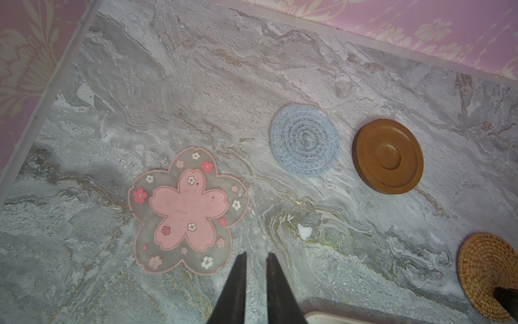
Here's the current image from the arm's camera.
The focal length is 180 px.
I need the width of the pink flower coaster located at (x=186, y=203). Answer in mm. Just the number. 148
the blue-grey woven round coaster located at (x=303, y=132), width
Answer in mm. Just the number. 107
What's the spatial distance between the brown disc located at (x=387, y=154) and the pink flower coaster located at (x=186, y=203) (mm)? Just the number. 304
